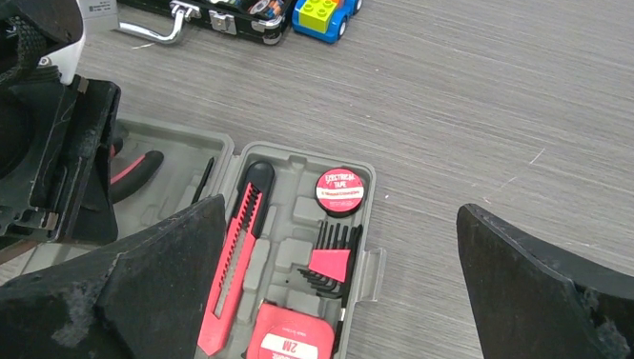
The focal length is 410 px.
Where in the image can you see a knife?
[232, 258]

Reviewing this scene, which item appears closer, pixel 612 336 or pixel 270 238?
pixel 612 336

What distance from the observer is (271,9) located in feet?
1.444

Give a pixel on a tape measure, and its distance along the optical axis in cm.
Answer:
(290, 353), 29.7 cm

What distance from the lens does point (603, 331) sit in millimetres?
63

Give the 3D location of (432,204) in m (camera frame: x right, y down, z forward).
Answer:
(0.107, 0.023, 0.378)

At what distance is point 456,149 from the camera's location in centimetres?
40.6

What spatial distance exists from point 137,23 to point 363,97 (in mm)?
267

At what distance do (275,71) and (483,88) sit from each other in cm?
23.1

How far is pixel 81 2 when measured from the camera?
0.832 feet

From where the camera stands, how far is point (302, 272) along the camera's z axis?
0.334 metres

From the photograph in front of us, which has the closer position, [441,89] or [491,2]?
[441,89]

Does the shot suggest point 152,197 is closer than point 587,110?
Yes

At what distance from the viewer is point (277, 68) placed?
0.447 meters

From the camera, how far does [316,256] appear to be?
339 mm

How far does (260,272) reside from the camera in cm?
33.3

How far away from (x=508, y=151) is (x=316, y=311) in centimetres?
25.0

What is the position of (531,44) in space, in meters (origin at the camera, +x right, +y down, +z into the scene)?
(0.260, -0.164, 0.474)

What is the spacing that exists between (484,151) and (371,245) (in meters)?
0.155
